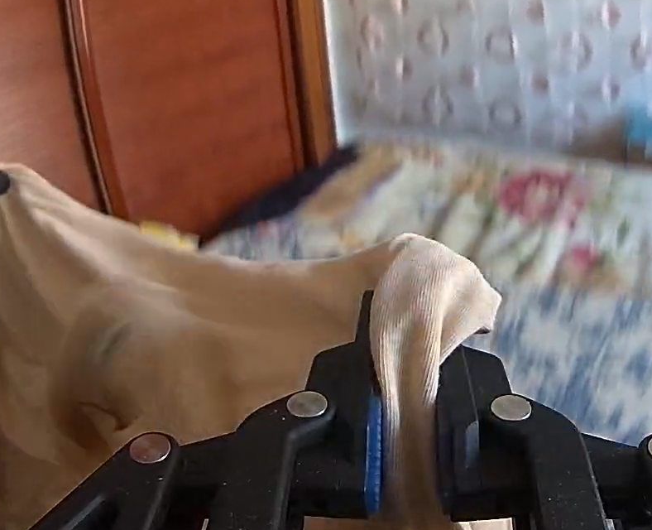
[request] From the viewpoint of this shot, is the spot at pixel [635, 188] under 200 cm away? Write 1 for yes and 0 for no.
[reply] 1
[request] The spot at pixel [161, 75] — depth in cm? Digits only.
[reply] 110.0
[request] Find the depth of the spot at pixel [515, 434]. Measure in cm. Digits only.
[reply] 7.2
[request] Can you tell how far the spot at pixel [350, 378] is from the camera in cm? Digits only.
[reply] 9.0
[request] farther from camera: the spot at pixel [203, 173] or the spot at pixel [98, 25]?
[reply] spot at pixel [203, 173]
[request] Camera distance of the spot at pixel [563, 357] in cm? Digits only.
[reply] 43.4
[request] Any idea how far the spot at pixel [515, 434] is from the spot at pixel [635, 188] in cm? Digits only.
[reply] 140.8
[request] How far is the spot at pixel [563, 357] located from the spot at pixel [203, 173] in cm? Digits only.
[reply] 105.4
